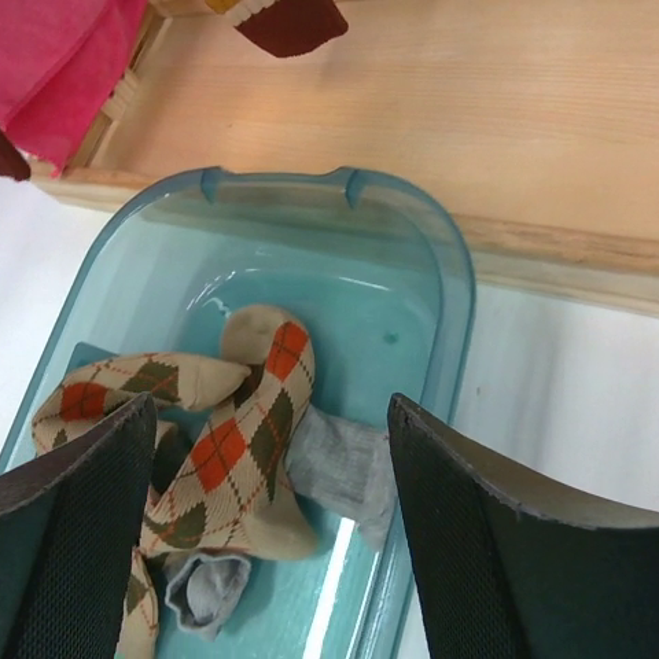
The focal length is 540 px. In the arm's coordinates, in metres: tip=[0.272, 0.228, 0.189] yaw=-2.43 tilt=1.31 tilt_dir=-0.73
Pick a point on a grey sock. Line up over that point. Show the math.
Grey sock: pixel (206, 584)
Where the gripper would land: (414, 485)
Offset right in the image ~ -0.115 m
Offset up in the image ~ -0.049 m
Image right, in the arm's axes = (cos(yaw), sin(yaw)) = (cos(-2.43), sin(-2.43)) = (-0.757, -0.653)
Image up, in the arm's axes = (-sin(yaw), cos(yaw)) = (0.653, -0.757)
Move = offset right * image right + offset up * image up = -0.115 * (-0.757, -0.653) + (-0.049) * (0.653, -0.757) = (0.055, 0.112) m
Target = tip + move = (0.272, 0.228) + (0.055, 0.112) = (0.327, 0.340) m
Distance to move = sqrt(0.055**2 + 0.112**2) = 0.125 m
Lined up before the move (within 0.02 m)? 0.125 >= 0.02, so no
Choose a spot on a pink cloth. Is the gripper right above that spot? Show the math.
Pink cloth: pixel (39, 62)
Where the gripper would land: (414, 485)
Offset right in the image ~ -0.240 m
Offset up in the image ~ 0.337 m
Image right, in the arm's axes = (cos(yaw), sin(yaw)) = (cos(-2.43), sin(-2.43)) = (-0.757, -0.653)
Image up, in the arm's axes = (-sin(yaw), cos(yaw)) = (0.653, -0.757)
Move = offset right * image right + offset up * image up = -0.240 * (-0.757, -0.653) + 0.337 * (0.653, -0.757) = (0.402, -0.098) m
Target = tip + move = (0.272, 0.228) + (0.402, -0.098) = (0.674, 0.130) m
Distance to move = sqrt(0.402**2 + (-0.098)**2) = 0.414 m
Lined up (within 0.02 m)? 0.414 >= 0.02, so no
